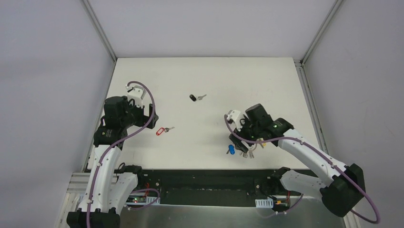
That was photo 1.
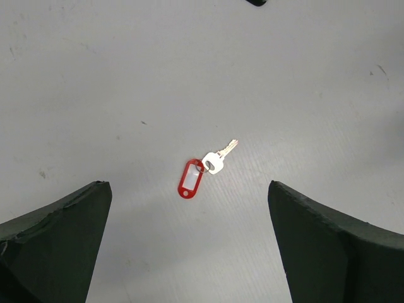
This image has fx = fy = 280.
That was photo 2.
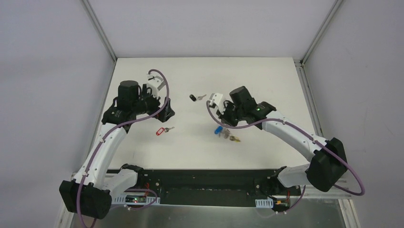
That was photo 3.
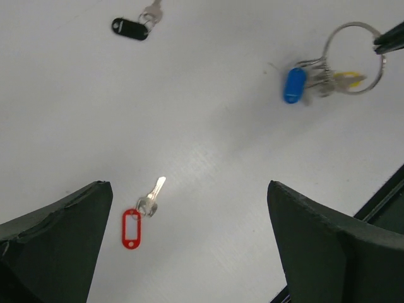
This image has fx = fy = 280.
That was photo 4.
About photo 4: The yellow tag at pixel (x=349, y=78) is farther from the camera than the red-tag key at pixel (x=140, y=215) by 0.076 metres.
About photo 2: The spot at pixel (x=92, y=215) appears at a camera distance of 0.123 metres.
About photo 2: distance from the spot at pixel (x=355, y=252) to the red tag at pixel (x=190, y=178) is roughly 0.263 metres
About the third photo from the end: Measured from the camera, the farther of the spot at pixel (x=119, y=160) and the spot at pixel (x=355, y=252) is the spot at pixel (x=119, y=160).
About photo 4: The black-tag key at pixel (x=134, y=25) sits 0.358 metres from the camera.
